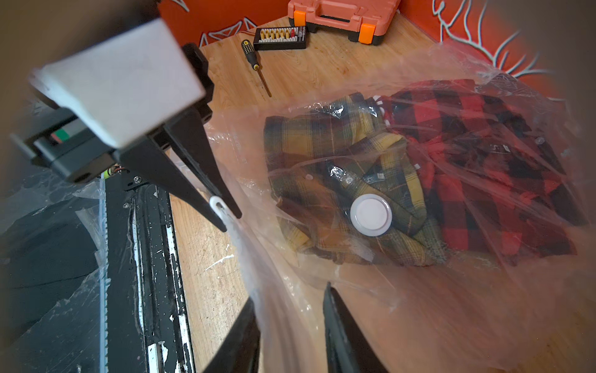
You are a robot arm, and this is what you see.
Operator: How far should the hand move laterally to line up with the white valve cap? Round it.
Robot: right by 11 centimeters
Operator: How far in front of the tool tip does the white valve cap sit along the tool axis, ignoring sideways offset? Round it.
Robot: roughly 19 centimeters
